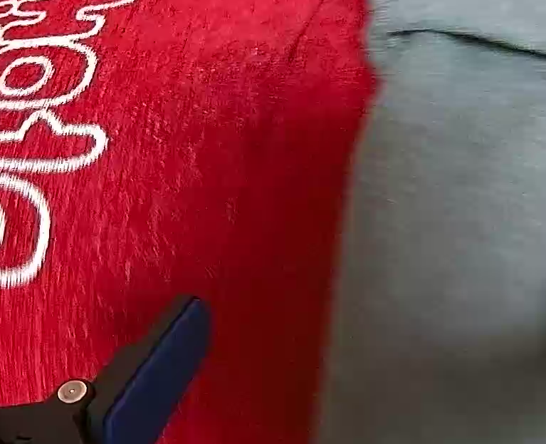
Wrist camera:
Operator: Say which is nearer to the lens: point 502,129 or point 287,178.
Robot: point 502,129
Operator: What's the camera's distance to point 445,227, in centimetres? Leave out the unit.
Robot: 12.3
Operator: depth of point 354,64
I need it in centimetres. Leave out the unit.
Robot: 18.7
Operator: Point 47,34 closer than 26 cm to the lens? Return a boolean.
Robot: True
